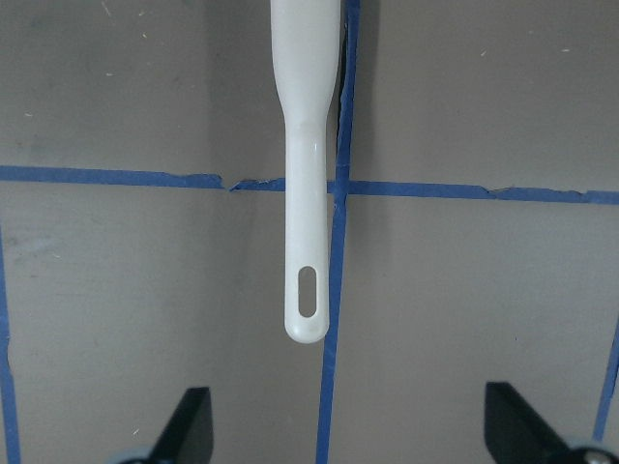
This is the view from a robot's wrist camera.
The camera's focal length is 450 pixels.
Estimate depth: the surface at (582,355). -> 36 centimeters
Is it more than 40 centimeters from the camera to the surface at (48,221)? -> no
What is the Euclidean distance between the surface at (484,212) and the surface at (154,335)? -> 26 centimeters
